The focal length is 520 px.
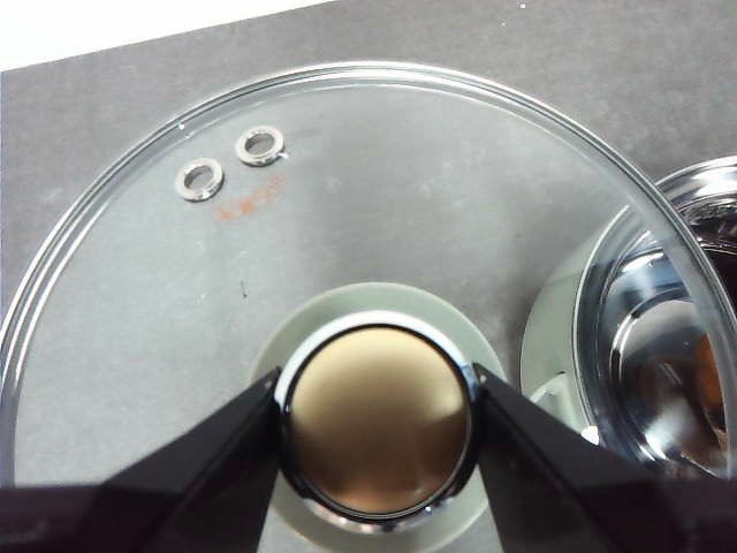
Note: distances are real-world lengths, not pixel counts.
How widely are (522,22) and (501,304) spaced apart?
0.972 feet

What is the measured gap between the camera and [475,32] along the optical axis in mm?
527

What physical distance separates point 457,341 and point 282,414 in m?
0.043

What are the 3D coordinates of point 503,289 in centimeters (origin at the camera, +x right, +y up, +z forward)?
(10.6, -1.0, 43.8)

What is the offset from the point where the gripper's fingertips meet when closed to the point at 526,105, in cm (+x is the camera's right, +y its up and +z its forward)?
(5.4, 8.9, 5.7)

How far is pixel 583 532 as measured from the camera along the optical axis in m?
0.072

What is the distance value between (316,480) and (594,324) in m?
0.232

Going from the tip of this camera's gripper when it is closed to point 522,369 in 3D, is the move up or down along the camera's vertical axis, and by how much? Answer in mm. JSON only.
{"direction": "down", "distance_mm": 41}

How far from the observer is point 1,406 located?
16.1 centimetres

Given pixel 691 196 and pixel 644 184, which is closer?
pixel 644 184

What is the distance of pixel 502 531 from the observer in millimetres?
104

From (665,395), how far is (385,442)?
12.54 inches

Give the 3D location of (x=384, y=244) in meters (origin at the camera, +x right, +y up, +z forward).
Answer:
(0.006, 0.029, 0.460)

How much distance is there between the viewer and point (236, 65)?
532 mm

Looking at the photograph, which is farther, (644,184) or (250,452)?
(644,184)

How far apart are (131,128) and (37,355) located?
22.8 cm

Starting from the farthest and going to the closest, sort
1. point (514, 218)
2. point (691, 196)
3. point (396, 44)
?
point (396, 44), point (514, 218), point (691, 196)

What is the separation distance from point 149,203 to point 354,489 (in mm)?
447

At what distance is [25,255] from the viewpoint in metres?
0.475

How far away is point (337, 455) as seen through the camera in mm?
106

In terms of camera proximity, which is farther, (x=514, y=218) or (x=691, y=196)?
(x=514, y=218)

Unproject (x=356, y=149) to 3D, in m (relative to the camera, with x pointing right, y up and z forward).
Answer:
(-0.020, 0.120, 0.491)

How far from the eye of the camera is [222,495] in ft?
0.282

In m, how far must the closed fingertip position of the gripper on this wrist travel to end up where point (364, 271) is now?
0.322

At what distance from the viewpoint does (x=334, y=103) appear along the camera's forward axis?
1.649 feet

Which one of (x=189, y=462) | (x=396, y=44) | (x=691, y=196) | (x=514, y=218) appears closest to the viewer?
(x=189, y=462)

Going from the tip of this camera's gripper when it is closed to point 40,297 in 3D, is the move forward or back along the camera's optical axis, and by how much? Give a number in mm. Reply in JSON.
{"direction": "forward", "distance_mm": 40}
